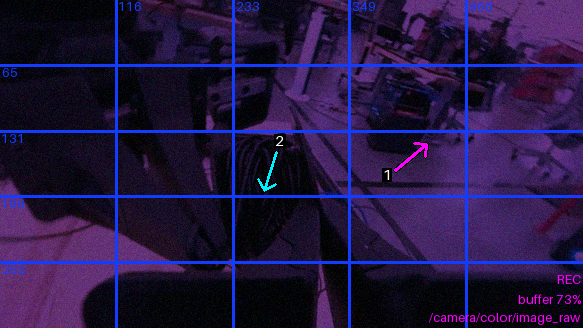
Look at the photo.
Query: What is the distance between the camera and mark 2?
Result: ~124mm
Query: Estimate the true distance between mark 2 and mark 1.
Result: ~3505mm
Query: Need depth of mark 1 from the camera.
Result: ~3270mm
